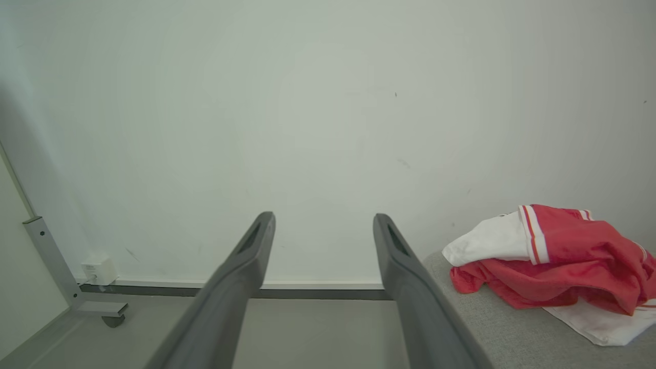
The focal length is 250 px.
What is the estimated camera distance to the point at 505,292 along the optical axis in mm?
302

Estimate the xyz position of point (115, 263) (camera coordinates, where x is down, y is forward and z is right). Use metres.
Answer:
(0.207, 0.869, -0.752)

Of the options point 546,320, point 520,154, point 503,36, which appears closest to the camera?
point 546,320

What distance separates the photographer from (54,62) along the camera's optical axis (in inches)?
24.63

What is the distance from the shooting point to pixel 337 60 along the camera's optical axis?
0.550m

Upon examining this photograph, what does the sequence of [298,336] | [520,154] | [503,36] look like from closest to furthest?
[503,36]
[520,154]
[298,336]

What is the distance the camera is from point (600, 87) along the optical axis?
0.495 metres

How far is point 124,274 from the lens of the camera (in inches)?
34.84

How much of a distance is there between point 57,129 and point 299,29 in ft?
2.539

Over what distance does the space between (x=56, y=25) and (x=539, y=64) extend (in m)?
1.161

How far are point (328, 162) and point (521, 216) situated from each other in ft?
1.402

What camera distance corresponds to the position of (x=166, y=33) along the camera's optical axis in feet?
1.874

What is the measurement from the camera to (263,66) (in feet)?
1.884

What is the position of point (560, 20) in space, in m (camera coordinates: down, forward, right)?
(-0.372, 0.464, 0.469)

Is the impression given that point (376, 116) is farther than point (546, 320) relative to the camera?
Yes

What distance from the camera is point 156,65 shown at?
60.2cm

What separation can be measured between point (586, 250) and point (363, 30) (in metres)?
0.537

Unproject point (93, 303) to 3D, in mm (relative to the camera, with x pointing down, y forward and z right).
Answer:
(314, 769, -746)

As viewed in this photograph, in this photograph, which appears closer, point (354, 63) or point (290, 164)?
point (354, 63)

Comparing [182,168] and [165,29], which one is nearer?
[165,29]

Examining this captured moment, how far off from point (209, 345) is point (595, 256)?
12.96 inches

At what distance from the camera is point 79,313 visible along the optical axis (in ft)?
2.473

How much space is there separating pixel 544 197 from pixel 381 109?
46.4 centimetres
